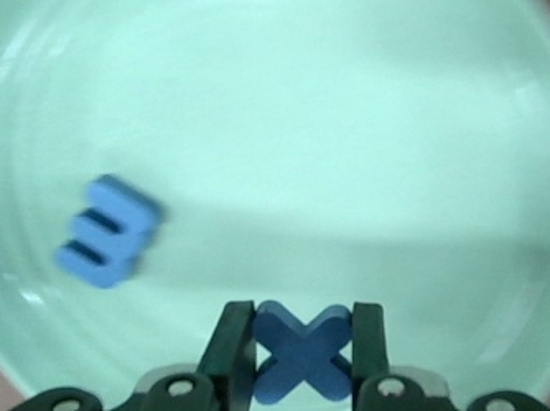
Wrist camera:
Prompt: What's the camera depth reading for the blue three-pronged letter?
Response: Roughly 0.205 meters.

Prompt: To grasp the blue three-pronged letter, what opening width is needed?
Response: 0.024 meters or so.

